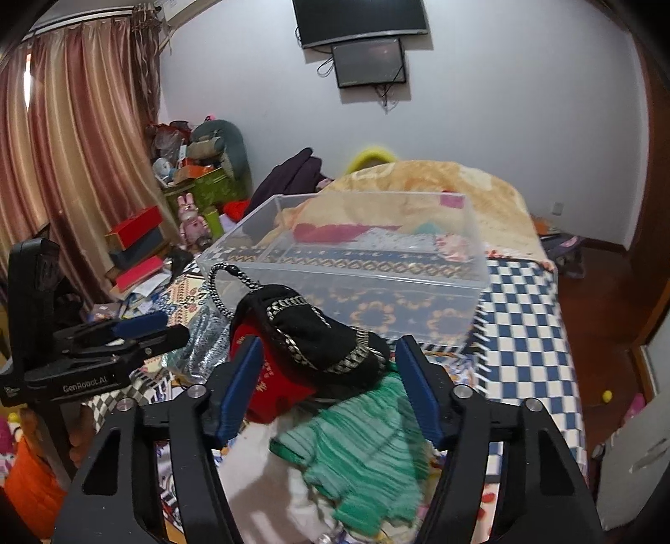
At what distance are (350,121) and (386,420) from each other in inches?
63.06

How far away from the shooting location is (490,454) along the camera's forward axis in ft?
0.380

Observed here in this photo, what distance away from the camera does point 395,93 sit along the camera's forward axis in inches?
45.75

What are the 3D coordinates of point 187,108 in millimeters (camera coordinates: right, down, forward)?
(-1128, -1370, 1531)

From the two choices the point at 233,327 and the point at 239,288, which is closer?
the point at 233,327

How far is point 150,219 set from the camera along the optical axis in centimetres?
98.8

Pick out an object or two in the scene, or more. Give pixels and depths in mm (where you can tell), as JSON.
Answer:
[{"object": "clear plastic box", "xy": [369, 268]}, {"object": "red pouch", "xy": [268, 385], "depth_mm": 146}, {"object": "white cloth", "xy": [260, 469], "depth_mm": 121}, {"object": "green knit cloth", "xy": [356, 456], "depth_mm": 104}, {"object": "yellow blanket", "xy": [419, 184], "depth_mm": 715}]

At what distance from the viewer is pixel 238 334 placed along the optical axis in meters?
0.177

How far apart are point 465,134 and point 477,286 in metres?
1.495

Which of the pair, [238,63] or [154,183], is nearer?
[238,63]

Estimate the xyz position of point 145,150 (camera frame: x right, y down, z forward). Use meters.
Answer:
(-1.389, -0.971, 1.442)

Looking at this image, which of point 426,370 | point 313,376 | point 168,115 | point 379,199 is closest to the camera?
point 426,370

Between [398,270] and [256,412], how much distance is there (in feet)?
0.684

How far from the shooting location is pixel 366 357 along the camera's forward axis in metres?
0.138

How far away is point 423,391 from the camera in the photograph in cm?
7.9

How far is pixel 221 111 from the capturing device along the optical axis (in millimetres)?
1504

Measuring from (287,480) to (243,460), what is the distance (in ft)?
0.105

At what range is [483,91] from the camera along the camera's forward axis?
96.0cm
